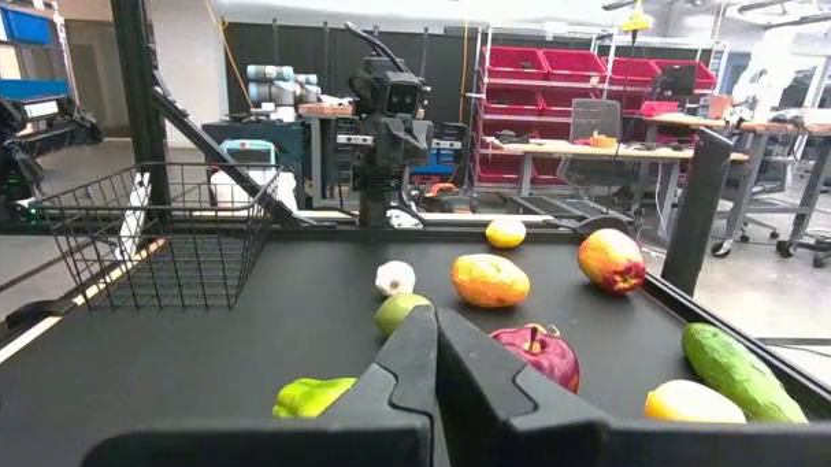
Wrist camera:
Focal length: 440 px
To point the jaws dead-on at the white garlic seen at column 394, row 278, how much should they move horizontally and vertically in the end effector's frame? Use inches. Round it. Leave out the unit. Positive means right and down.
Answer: -1, 6
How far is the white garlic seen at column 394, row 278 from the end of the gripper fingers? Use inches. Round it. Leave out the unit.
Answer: 17
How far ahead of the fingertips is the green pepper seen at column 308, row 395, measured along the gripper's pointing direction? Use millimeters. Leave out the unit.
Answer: 145
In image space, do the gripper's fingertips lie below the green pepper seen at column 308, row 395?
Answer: No
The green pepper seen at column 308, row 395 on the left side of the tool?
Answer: Yes
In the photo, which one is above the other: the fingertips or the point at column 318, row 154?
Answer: The point at column 318, row 154
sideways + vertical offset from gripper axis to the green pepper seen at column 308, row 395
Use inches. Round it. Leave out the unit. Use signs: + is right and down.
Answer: -3, 5
